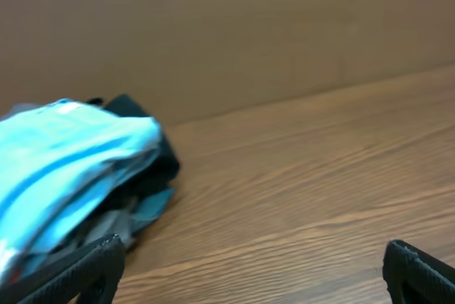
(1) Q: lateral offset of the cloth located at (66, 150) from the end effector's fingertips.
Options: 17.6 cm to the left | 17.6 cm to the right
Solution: 17.6 cm to the left
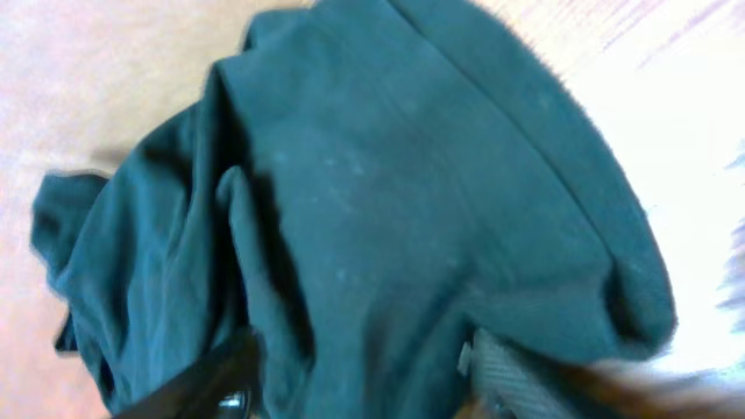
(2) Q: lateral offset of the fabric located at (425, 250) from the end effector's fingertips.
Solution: 1.8 cm to the right
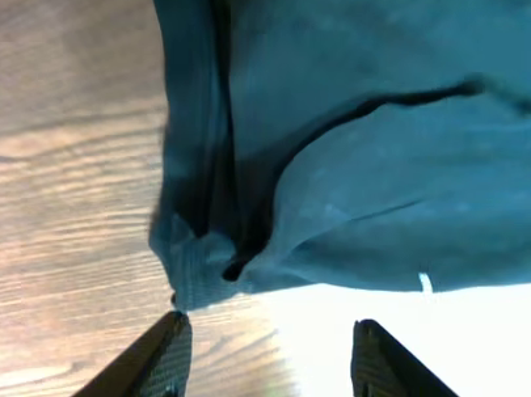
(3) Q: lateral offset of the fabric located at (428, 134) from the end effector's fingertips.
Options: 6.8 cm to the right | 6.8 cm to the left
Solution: 6.8 cm to the right
